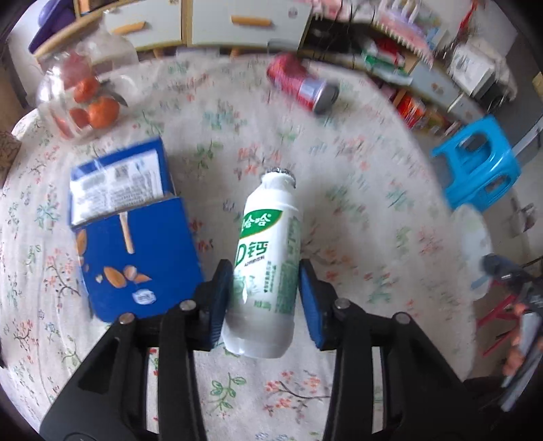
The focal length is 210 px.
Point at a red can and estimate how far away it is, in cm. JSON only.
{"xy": [317, 94], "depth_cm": 19.3}
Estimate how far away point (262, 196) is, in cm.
12.5
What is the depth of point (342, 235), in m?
0.173
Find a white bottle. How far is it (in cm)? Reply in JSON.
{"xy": [259, 323], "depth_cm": 9.0}
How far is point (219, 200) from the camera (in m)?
0.164
